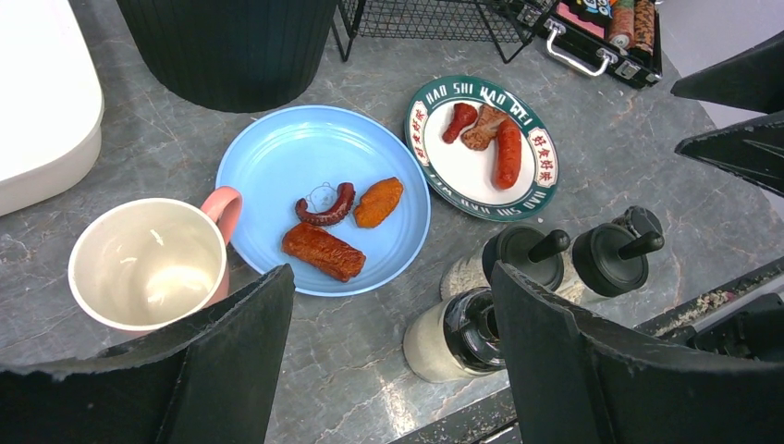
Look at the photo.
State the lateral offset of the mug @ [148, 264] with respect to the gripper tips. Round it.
Best guess: 0.18 m to the left.
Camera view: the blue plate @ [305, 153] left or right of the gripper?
Going by the photo, left.
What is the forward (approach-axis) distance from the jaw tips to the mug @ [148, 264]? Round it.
About 0.08 m, forward only.
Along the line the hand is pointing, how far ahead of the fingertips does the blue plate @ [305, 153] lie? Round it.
0.23 m along the approach axis.
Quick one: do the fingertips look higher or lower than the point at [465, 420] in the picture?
The fingertips are higher in the picture.
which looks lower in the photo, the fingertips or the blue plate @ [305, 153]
The fingertips are lower in the photo.
